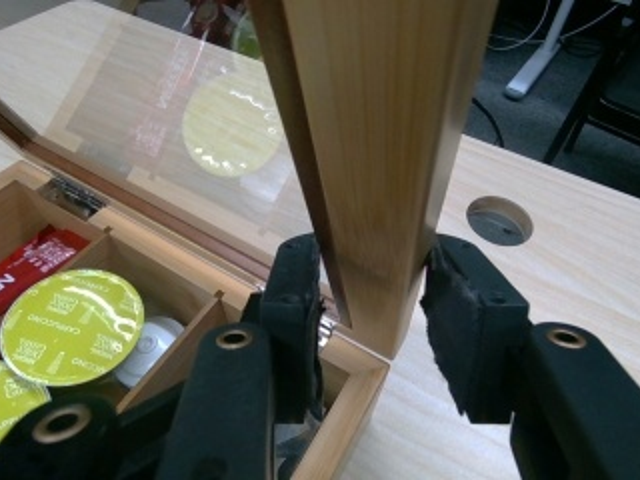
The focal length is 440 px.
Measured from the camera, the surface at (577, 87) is 1572 mm away.
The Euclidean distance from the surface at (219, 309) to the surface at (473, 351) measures 139 mm.
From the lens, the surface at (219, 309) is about 194 mm away.
